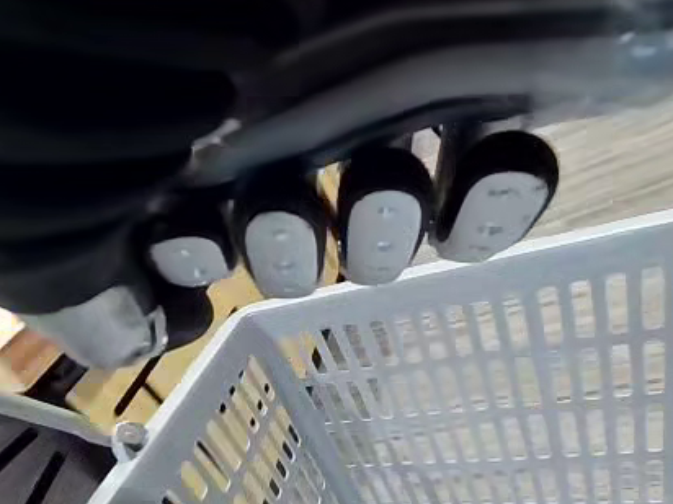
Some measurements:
distance camera to the point at x=237, y=411: 29 centimeters
the point at x=523, y=93 to the point at x=237, y=411 dist: 27 centimeters
depth at the point at x=40, y=315: 8 centimeters
